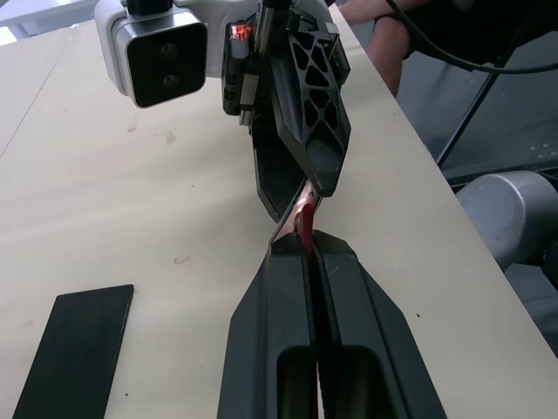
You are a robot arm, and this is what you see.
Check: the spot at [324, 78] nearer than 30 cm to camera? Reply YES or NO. YES
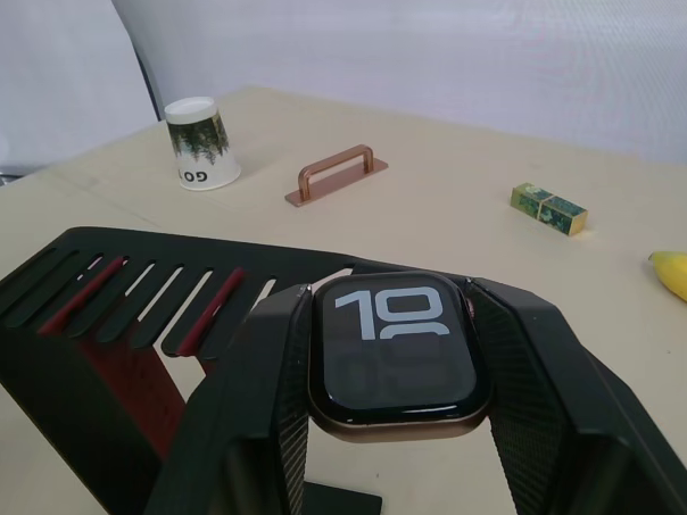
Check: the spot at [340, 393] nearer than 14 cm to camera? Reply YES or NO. YES
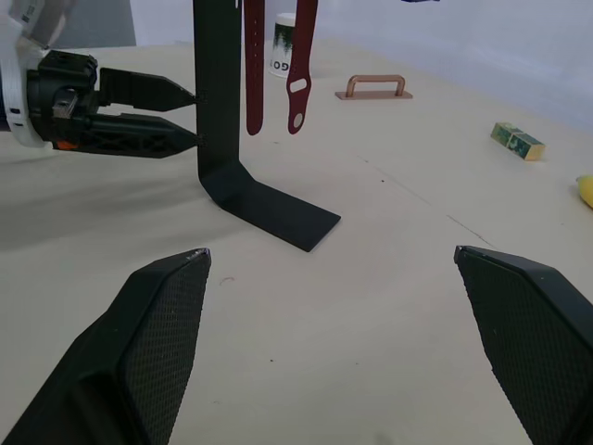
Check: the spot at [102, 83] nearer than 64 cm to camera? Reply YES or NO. YES
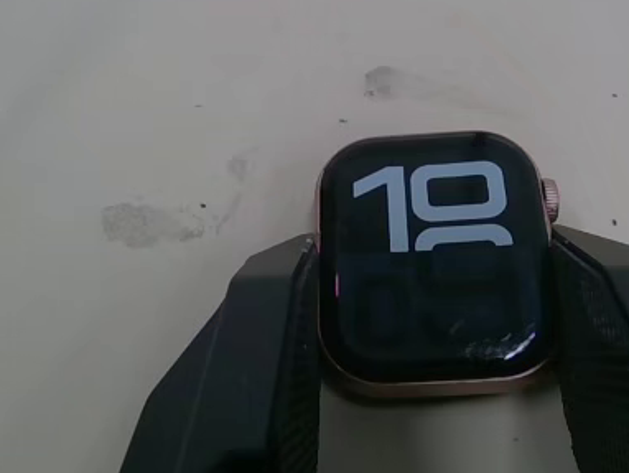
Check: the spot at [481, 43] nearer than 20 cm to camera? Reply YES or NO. YES
